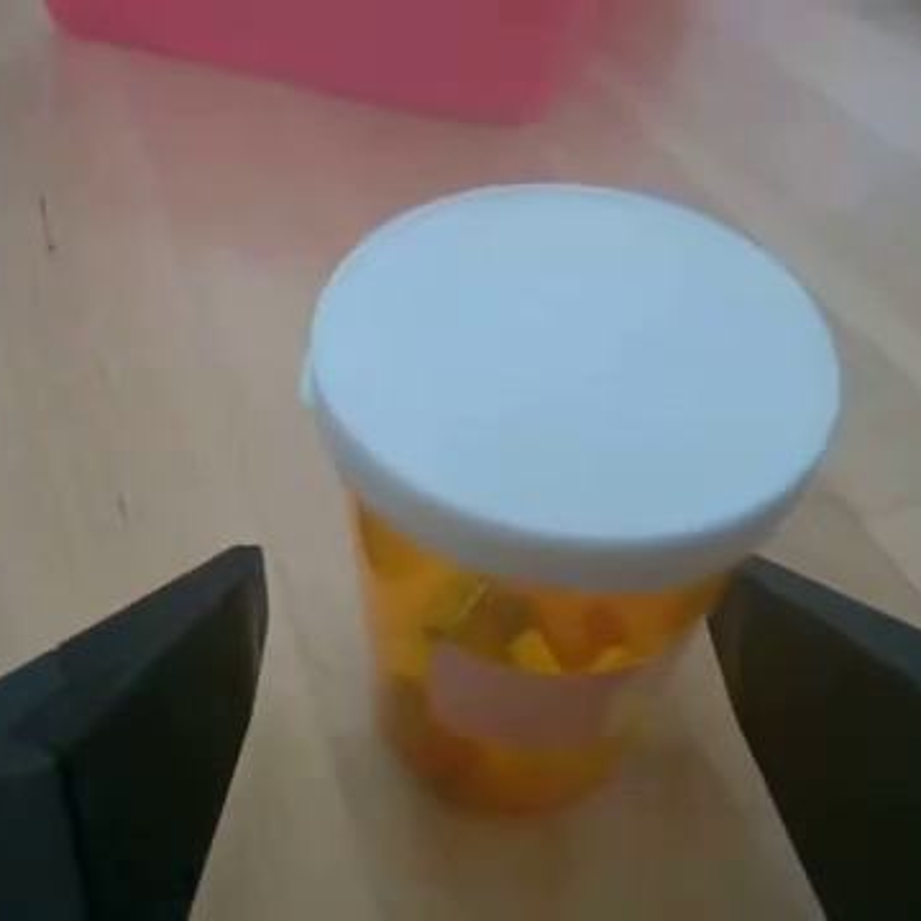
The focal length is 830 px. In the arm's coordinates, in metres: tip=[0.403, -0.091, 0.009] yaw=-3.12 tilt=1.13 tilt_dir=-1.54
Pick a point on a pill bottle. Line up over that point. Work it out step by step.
Pill bottle: at (571, 487)
Where the gripper would land: (494, 600)
Gap right in the picture: about 0.002 m
Gap up in the picture: about -0.021 m, ignoring height (the point only appears above the landing spot because of the viewpoint)
Picture right, in the arm's axes = (cos(yaw), sin(yaw)) = (cos(-3.12), sin(-3.12)) = (-1.000, -0.022)
Picture up, in the arm's axes = (-sin(yaw), cos(yaw)) = (0.022, -1.000)
Move = gap right * picture right + gap up * picture up = 0.002 * (-1.000, -0.022) + (-0.021) * (0.022, -1.000) = (-0.002, 0.021) m
Target = tip + move = (0.403, -0.091) + (-0.002, 0.021) = (0.401, -0.070) m
Length of the move = sqrt((-0.002)^2 + 0.021^2) = 0.021 m
Already lined up (within 0.02 m)? 0.021 >= 0.02, so no
